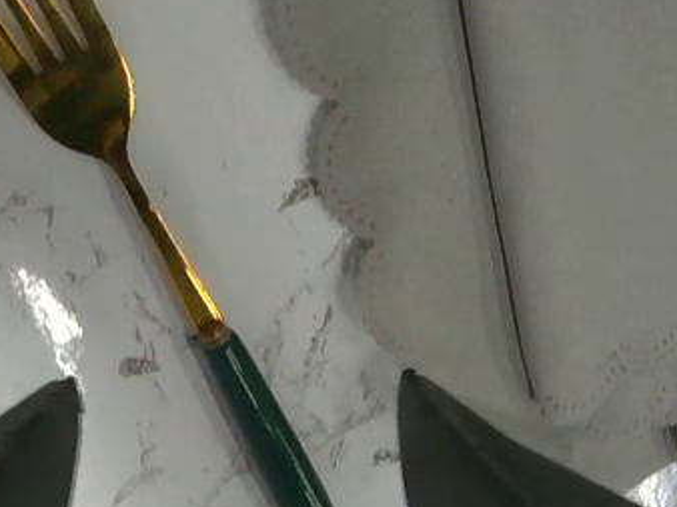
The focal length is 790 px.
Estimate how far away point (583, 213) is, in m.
0.207
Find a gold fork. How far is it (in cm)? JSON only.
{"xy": [75, 83], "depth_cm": 16.9}
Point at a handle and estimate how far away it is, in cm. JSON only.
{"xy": [275, 445], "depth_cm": 21.6}
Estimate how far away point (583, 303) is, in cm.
21.7
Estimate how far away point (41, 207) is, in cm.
18.1
